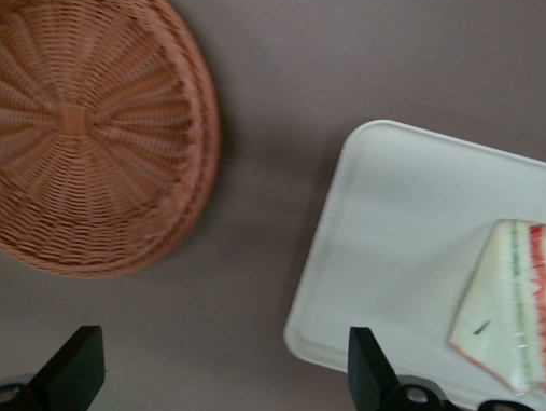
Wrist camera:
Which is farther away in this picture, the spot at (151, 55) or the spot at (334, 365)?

The spot at (334, 365).

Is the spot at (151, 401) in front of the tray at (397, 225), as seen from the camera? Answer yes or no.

No.

